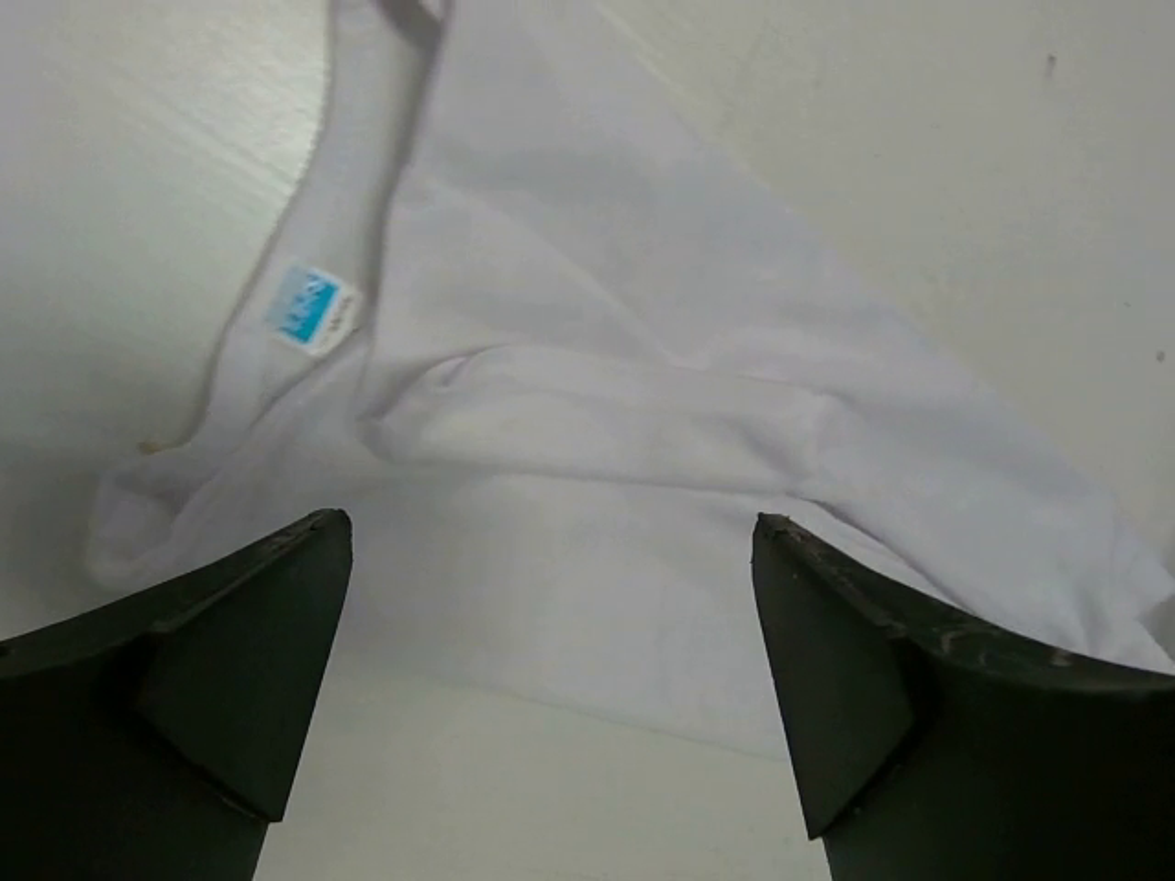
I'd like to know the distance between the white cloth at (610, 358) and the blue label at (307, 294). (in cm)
Looks like 10.8 cm.

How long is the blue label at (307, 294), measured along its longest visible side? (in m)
It's 0.021 m long.

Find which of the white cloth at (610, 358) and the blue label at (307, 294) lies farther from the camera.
The white cloth is deeper.

